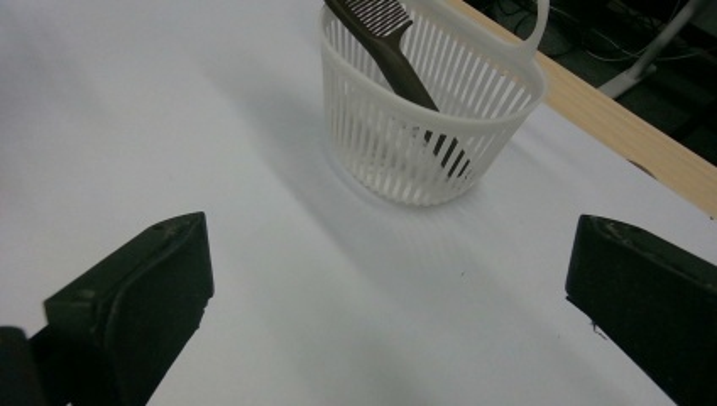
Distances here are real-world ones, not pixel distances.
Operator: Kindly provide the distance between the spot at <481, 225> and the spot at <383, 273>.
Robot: approx. 8.0 cm
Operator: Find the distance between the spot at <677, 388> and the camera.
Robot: approx. 6.6 cm
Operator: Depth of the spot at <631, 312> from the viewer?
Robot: approx. 7.4 cm
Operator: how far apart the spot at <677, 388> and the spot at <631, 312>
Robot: approx. 1.4 cm
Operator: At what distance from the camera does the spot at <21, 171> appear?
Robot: approx. 25.5 cm
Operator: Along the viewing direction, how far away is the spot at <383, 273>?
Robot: approx. 23.5 cm
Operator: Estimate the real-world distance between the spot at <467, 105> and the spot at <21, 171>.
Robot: approx. 31.6 cm
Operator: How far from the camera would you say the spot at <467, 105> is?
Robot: approx. 25.9 cm
